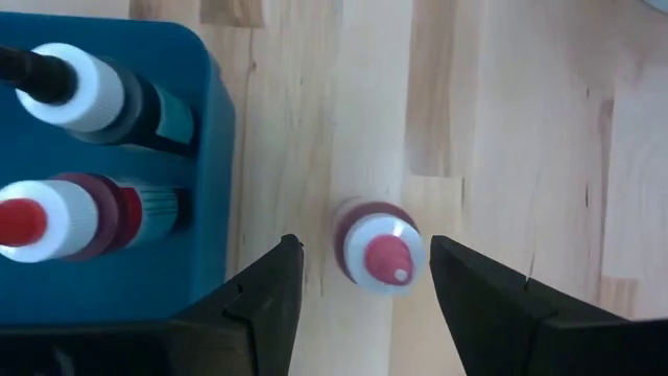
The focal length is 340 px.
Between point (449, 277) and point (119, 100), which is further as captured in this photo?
point (119, 100)

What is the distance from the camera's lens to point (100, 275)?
0.679 ft

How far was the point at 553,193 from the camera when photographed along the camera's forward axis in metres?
0.21

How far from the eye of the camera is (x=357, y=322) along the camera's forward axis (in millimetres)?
210

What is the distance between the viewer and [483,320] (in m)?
0.07

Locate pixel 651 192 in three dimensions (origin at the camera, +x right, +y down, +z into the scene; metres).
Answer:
(0.201, 0.002, 0.213)

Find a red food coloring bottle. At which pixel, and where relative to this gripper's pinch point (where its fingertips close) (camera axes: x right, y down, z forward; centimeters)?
(380,256), offset (0.4, 0.3, -0.2)

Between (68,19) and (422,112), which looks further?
(422,112)

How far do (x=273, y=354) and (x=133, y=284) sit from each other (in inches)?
6.92

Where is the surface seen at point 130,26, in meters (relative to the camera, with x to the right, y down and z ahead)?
(-0.087, -0.069, 0.142)

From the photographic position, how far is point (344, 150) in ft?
0.69

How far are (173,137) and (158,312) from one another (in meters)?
0.12

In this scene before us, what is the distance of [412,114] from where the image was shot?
0.690ft

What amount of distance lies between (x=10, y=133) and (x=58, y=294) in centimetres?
10.3

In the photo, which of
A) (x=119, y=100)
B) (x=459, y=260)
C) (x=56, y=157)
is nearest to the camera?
(x=459, y=260)

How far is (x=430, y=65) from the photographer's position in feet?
0.69

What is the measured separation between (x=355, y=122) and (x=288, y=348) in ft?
0.49

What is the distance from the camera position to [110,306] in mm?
207
